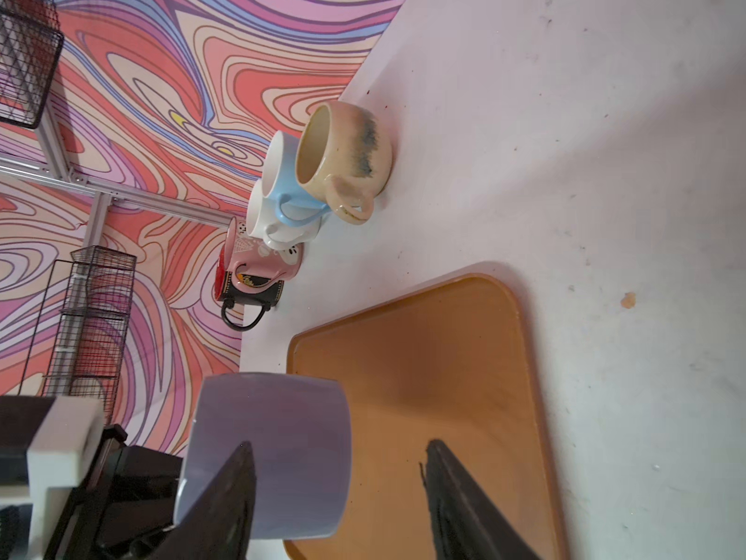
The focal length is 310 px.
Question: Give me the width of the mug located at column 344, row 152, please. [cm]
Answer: 11.4

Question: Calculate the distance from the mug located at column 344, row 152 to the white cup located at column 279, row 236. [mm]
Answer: 191

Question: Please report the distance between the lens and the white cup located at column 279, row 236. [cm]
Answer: 46.5

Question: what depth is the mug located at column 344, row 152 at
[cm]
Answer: 30.9

